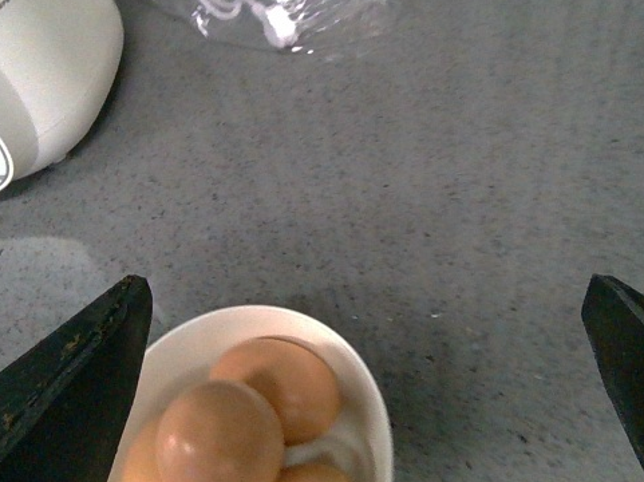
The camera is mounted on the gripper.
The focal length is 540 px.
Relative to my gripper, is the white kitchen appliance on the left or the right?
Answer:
left
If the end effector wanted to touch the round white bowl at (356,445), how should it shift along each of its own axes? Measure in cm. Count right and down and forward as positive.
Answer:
[+0.9, +12.7, +5.1]
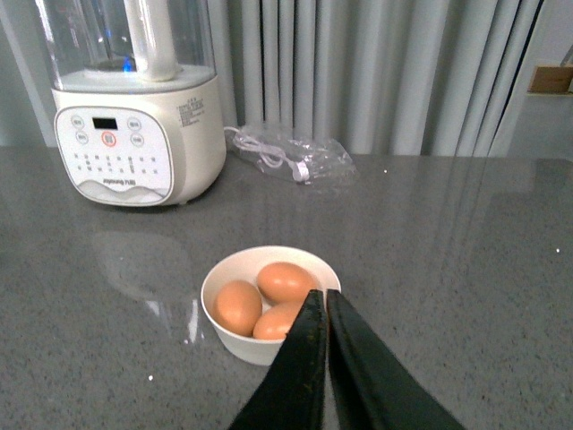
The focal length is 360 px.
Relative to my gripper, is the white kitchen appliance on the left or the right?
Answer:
left
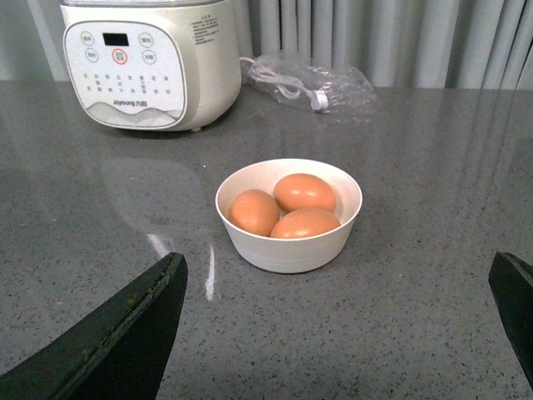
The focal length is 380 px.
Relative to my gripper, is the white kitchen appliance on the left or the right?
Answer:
left
